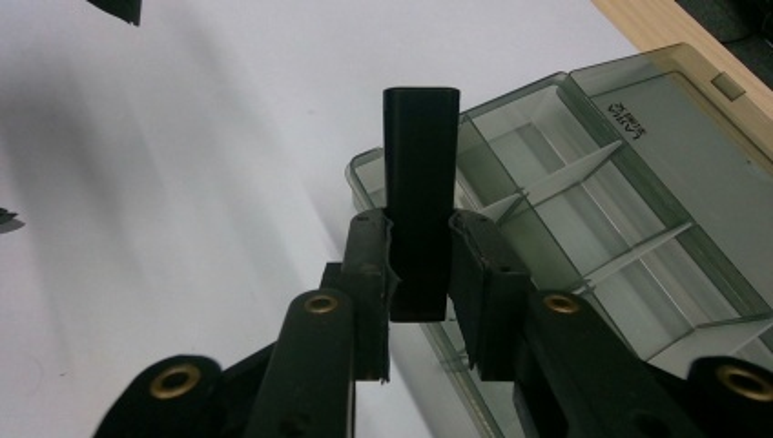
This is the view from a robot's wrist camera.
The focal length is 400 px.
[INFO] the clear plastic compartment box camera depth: 199 millimeters
